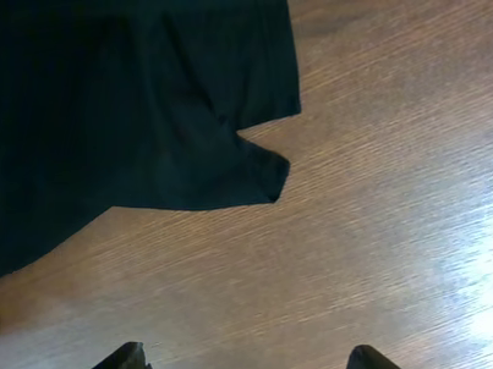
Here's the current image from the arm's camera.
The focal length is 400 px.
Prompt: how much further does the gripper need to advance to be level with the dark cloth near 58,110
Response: 0.22 m along the approach axis.

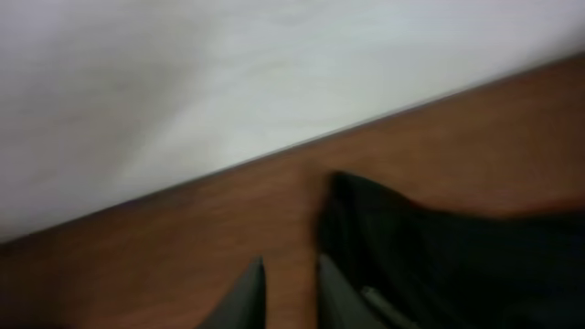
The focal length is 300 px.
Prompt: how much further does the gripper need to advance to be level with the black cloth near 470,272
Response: 0.07 m along the approach axis.

